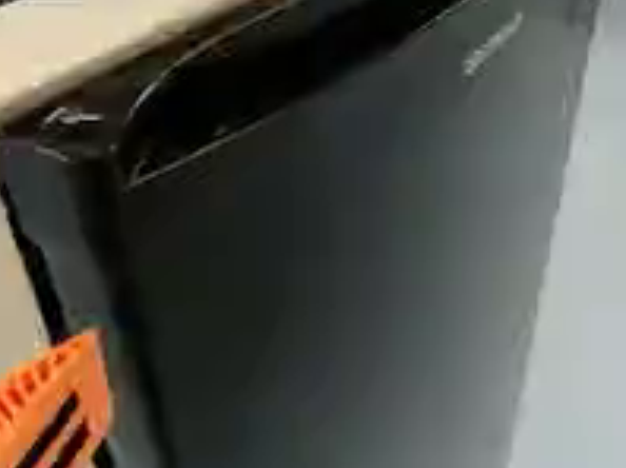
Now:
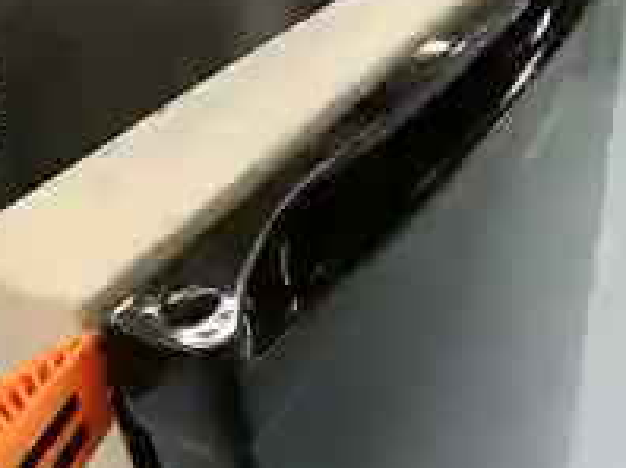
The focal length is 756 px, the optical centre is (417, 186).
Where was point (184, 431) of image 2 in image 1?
[70, 247]
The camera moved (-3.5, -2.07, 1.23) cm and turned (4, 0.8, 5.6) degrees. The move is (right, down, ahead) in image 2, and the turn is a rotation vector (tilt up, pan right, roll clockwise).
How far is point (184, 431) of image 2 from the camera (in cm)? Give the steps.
In image 1: (70, 247)
Lens distortion: small
With the camera's turn undone = (70, 247) rotated by (-4, -0.8, -5.6) degrees = (64, 336)
Shift in x = 64 - 184 = -120 px
Pixels from centre = 64 - 417 = -353 px
Depth = (focal length * move right - pixels from centre * move ahead) / shift = (756 * (-3.5) - (-353) * 1.23) / (-120) = (-2646 - (-434.19)) / (-120) = -2211.81 / (-120) = 18.4 cm
